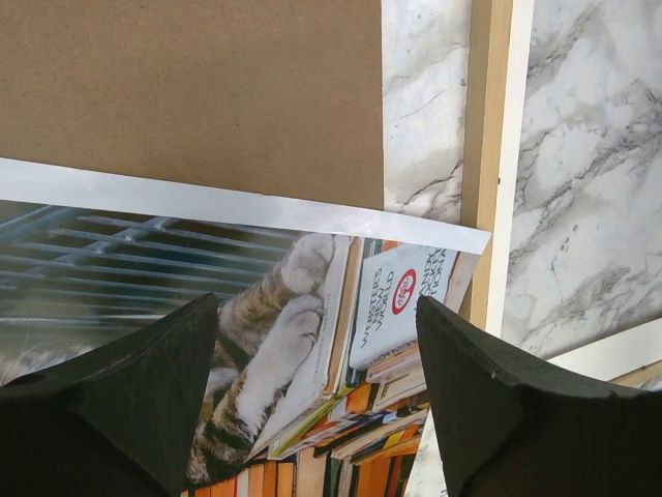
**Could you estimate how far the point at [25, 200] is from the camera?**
6.3 inches

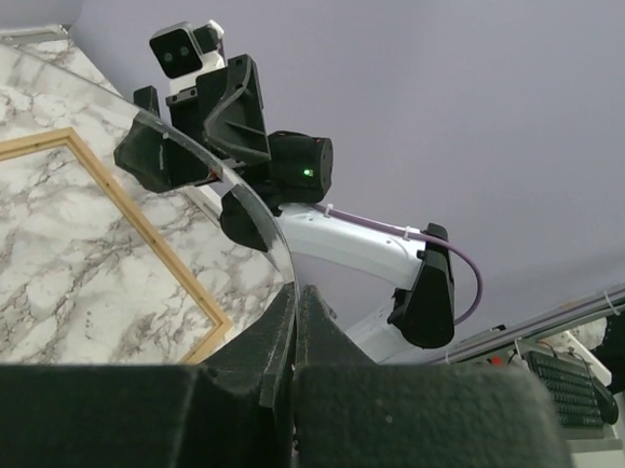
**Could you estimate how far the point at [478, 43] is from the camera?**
25.5 inches

